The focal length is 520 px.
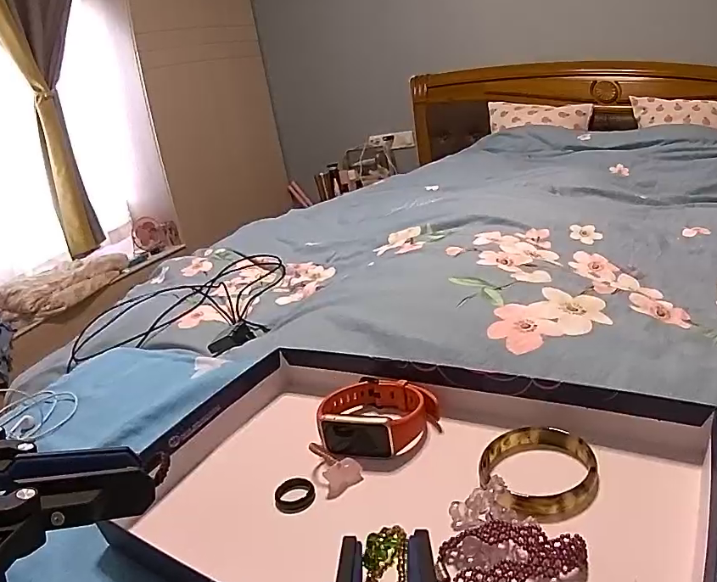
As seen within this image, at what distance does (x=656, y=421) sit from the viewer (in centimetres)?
24.1

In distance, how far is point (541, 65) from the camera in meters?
2.013

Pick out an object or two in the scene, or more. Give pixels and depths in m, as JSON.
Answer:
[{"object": "blue floral quilt", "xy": [674, 277], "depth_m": 0.702}]

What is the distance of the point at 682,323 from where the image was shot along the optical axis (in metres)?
0.542

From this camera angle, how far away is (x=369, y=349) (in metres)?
0.561

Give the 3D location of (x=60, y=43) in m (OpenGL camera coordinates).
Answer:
(-1.477, 1.366, -2.138)

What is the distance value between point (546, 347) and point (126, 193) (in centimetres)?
269.3

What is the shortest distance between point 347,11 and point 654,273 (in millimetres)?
2333

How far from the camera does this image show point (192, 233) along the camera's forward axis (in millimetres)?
2590

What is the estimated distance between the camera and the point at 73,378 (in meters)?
0.505

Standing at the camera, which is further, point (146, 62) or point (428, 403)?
point (146, 62)

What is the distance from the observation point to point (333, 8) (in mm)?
2510

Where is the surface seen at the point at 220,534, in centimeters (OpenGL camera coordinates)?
(-7.5, -12.5, -24.7)

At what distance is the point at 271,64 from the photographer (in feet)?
9.382

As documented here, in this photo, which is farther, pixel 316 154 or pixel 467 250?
pixel 316 154

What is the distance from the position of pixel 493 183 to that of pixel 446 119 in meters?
1.053

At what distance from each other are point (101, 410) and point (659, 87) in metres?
2.134

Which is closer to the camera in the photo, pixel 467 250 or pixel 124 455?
pixel 124 455
